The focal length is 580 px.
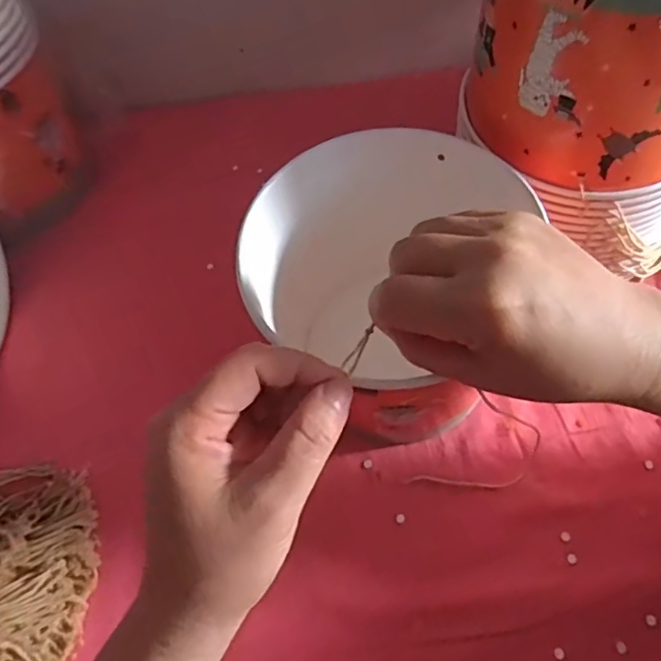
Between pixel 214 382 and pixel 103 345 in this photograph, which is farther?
pixel 103 345

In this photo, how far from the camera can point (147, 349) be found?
503 mm

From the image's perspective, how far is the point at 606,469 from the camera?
36.0cm

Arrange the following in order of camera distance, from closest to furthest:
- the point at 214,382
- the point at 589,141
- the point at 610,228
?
the point at 214,382 → the point at 589,141 → the point at 610,228

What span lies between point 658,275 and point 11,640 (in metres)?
0.468

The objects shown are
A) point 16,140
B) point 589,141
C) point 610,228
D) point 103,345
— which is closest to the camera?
point 589,141

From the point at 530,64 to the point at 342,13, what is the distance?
0.250 meters

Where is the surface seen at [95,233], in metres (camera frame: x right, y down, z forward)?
(-0.194, -0.084, 0.502)

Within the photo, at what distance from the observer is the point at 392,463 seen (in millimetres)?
381

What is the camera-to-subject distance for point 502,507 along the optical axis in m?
0.358

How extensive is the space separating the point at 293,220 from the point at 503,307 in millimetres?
182

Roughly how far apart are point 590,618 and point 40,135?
500mm

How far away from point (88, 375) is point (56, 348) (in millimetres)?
31

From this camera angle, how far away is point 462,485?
0.368 m

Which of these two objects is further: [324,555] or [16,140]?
[16,140]

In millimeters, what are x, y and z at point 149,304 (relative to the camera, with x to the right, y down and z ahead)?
(-150, -24, 509)

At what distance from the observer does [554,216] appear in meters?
0.346

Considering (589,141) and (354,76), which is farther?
(354,76)

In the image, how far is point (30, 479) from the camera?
0.400 metres

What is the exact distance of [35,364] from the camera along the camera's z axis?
462 millimetres

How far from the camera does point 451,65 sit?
0.449 meters

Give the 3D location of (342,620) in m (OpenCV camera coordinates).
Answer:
(0.008, 0.159, 0.342)

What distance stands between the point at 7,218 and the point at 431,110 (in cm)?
34.6
